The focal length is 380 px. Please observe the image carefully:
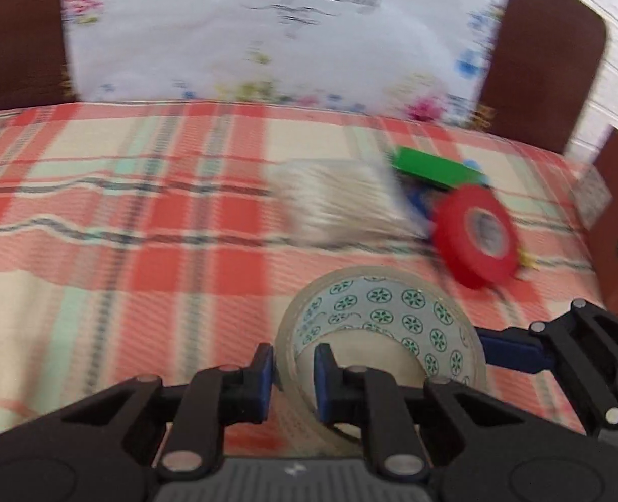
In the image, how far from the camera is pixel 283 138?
31.2 cm

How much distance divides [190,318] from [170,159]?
0.467 feet

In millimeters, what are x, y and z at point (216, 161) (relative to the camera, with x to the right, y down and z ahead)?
(-69, -68, 272)

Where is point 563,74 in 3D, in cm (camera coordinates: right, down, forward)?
(34.4, -24.0, 38.0)

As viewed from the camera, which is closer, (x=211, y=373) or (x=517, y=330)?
(x=211, y=373)

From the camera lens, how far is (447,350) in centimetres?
14.0

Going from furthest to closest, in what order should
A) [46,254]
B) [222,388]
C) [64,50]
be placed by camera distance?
[64,50], [46,254], [222,388]

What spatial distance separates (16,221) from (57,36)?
0.761ft

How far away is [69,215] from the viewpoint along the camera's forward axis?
0.209 m

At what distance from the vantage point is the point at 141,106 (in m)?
0.331

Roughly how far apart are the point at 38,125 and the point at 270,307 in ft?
1.001

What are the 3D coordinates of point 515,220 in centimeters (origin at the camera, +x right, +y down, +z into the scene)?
(18.3, -2.8, 29.8)

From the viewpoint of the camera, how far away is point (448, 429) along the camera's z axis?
0.227 ft

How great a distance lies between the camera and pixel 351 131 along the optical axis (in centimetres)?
34.3

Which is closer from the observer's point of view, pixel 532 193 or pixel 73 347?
pixel 73 347

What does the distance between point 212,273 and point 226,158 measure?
0.112m

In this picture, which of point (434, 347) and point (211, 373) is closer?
point (211, 373)

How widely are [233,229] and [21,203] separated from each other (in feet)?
0.523

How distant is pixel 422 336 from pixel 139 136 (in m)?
0.269

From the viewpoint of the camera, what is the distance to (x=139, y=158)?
263mm

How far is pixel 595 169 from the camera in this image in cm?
30.9

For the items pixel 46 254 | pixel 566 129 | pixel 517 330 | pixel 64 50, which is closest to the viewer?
pixel 517 330

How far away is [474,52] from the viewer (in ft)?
1.187
